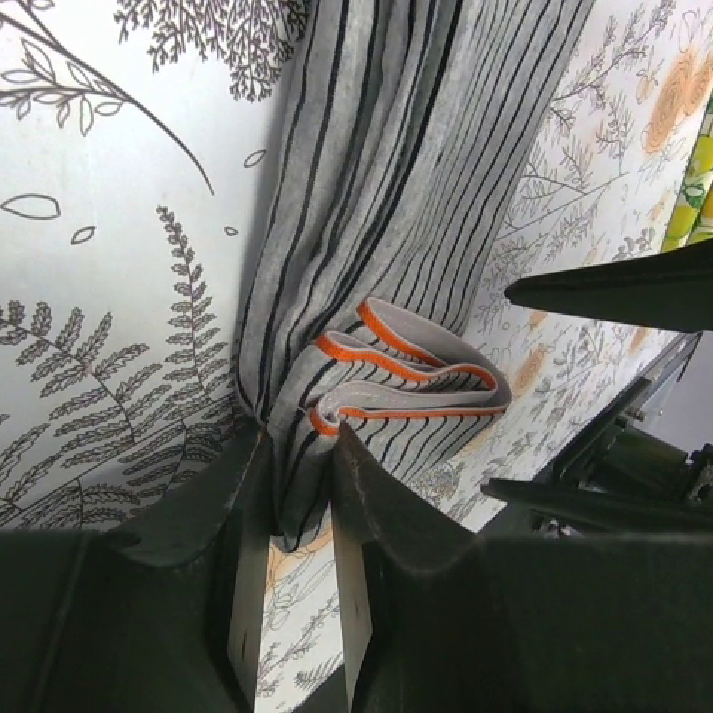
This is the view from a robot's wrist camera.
[request] how much do we shift the wrist sideways to center the fingers on the striped cloth seen at column 416, row 104
Answer in inches. A rough figure will do. Positive means left.
[reply] -1
[request] gripper pushed 0.99 inches where it points... still short of the striped cloth seen at column 416, row 104? Reply YES or NO.
[reply] YES
